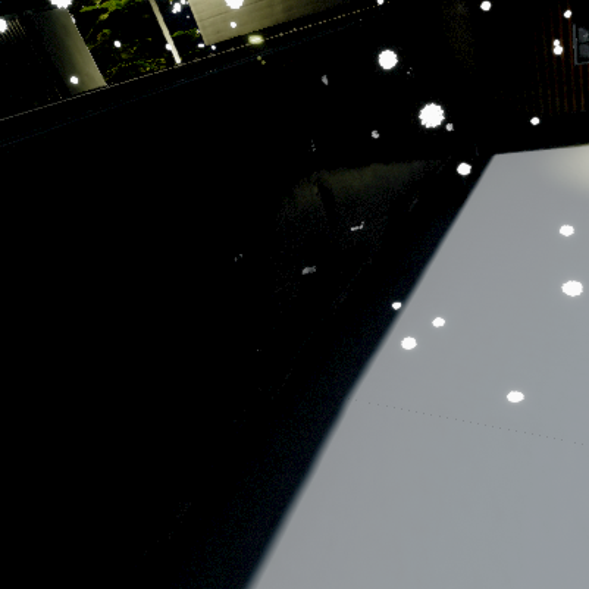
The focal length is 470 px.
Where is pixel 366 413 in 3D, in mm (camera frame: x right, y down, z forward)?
(813, 1252, 5243)

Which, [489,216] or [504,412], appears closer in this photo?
[504,412]

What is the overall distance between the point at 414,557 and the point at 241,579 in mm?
1497

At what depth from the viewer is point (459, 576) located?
3738mm

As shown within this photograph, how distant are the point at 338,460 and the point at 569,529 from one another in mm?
2082

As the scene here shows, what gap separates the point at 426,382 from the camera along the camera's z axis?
5.30 metres

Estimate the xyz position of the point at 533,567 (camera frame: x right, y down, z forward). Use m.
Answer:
(1.78, 1.98, 3.58)

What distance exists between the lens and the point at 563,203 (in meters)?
7.75

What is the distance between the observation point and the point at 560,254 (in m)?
6.50

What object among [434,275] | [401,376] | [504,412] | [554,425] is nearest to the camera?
[554,425]

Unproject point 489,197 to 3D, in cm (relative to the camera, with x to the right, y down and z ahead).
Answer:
(393, -195, 885)

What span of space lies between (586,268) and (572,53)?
574cm

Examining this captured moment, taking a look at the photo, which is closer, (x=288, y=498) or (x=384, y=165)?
(x=288, y=498)

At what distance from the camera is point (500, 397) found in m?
4.80

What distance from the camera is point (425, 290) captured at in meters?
6.85

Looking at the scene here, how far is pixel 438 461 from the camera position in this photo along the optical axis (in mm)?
4497

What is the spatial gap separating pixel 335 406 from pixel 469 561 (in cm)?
208

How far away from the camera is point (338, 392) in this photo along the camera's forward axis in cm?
563

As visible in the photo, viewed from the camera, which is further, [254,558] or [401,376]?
[401,376]

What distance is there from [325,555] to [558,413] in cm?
247

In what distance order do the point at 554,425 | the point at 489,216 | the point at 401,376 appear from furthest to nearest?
the point at 489,216
the point at 401,376
the point at 554,425

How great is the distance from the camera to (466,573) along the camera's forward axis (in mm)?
3731

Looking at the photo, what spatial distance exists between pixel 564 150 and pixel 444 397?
7857mm
